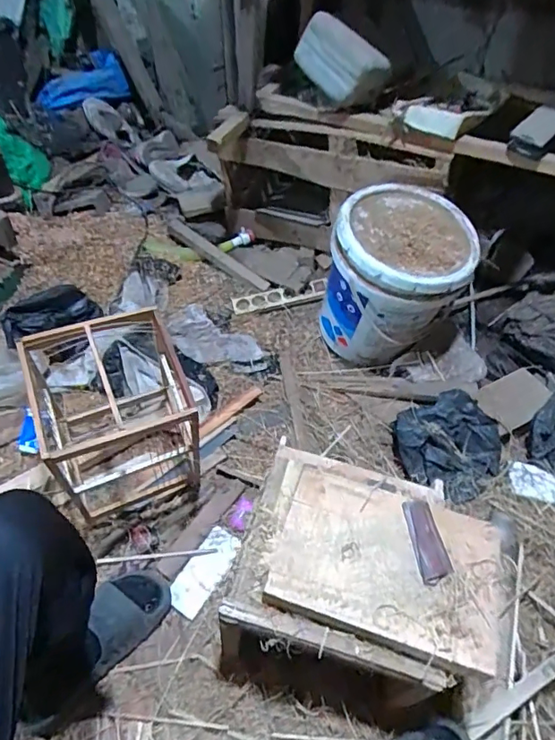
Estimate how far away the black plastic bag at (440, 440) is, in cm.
108.4
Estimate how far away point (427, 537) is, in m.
0.676
